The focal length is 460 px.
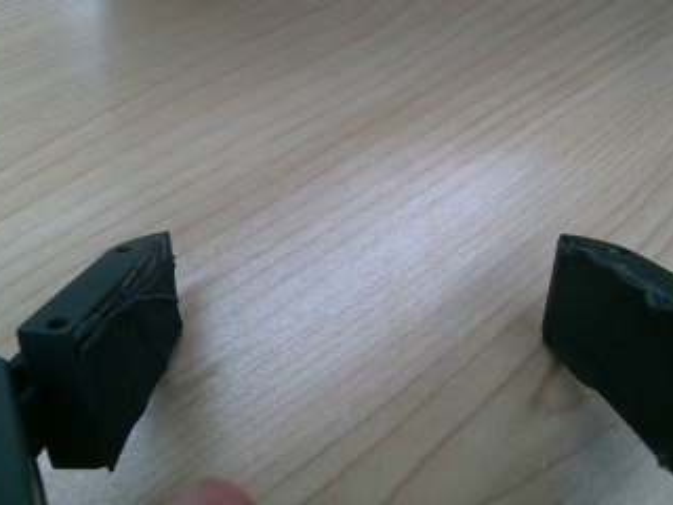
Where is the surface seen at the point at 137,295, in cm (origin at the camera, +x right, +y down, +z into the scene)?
(-3.3, 0.7, 7.4)

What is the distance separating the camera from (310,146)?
12.4 centimetres

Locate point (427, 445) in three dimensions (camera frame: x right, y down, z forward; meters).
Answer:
(0.018, 0.039, 0.092)

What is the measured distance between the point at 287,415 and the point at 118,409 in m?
0.036

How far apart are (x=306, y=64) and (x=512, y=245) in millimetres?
80

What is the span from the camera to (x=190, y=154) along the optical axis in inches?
4.79

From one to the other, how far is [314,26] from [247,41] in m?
0.022

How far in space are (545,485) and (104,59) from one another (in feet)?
0.525

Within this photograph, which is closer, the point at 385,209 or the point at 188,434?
the point at 188,434

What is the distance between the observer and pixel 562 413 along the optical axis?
96mm

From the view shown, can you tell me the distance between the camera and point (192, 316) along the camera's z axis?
0.102 metres

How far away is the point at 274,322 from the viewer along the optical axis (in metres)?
0.102

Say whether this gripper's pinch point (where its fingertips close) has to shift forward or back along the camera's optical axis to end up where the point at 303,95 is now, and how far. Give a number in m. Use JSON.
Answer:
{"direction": "forward", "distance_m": 0.020}

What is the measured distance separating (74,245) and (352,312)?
70 mm

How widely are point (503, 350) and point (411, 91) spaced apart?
0.254 feet

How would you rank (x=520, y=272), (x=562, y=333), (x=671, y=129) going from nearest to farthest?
(x=562, y=333) < (x=520, y=272) < (x=671, y=129)

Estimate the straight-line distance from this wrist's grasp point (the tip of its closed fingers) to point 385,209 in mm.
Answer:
16

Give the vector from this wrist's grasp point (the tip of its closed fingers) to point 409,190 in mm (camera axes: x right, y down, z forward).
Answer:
(14, -18, 7)

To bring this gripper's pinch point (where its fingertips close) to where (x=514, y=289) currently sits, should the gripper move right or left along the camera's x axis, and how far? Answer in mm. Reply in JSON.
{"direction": "right", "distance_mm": 36}

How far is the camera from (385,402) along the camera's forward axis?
0.096 m

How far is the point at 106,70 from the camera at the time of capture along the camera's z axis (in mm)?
134

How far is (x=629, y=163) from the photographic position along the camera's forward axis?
12.5 cm

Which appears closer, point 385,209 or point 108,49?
point 385,209

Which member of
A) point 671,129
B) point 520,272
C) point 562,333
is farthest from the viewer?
point 671,129

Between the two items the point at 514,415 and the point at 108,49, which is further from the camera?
the point at 108,49

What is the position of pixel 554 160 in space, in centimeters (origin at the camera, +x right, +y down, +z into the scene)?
(5.8, -2.5, 12.5)

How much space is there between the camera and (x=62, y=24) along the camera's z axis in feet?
0.469
